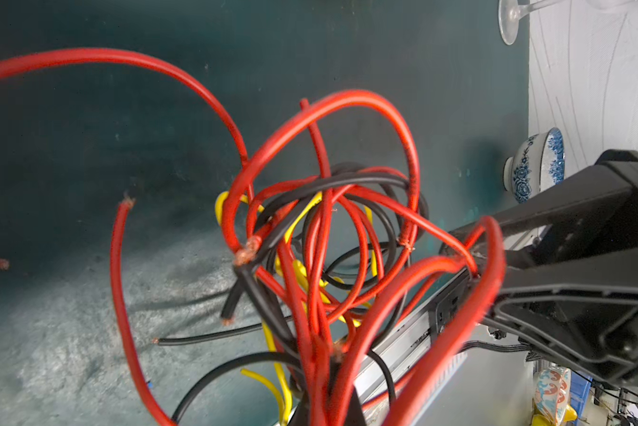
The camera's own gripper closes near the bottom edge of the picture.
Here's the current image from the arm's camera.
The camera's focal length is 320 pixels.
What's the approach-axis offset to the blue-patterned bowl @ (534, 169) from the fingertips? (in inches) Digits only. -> 13.3
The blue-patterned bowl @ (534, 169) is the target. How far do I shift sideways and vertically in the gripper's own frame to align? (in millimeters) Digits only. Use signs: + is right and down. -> (+283, +37)
